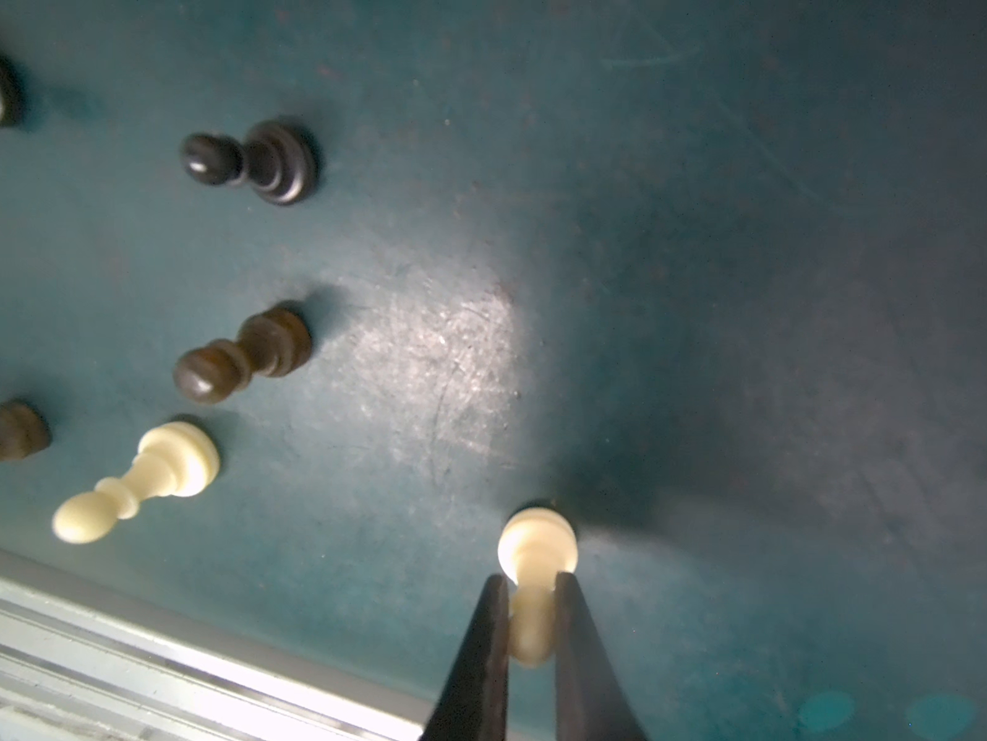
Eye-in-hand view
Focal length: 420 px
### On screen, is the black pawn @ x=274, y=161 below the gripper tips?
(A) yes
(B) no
B

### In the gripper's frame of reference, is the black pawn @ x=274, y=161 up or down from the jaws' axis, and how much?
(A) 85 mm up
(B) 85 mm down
A

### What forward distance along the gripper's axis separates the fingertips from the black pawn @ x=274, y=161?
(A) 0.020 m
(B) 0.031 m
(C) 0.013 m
B

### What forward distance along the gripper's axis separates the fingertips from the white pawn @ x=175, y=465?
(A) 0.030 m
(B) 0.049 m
A

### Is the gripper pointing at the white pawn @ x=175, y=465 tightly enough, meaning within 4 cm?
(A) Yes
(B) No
B

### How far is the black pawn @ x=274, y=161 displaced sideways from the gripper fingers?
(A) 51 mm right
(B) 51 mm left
B

